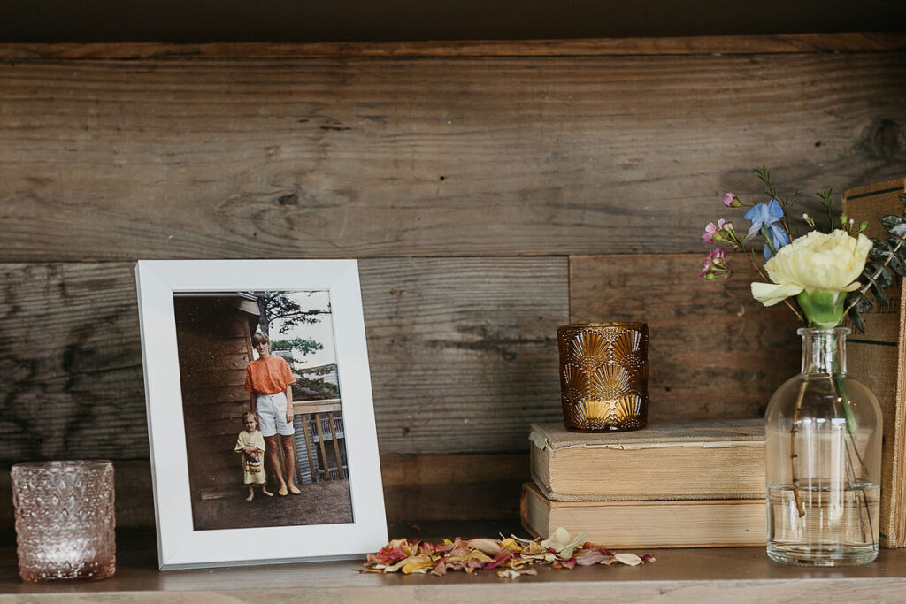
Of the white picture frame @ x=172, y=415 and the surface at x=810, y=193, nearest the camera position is the white picture frame @ x=172, y=415.
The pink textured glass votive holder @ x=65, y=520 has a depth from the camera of 81.1 cm.
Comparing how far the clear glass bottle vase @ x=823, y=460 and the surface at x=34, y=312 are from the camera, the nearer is the clear glass bottle vase @ x=823, y=460.
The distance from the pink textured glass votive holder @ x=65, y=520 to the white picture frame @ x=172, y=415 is 9.1 cm.
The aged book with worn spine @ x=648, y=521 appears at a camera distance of 86.6 cm.
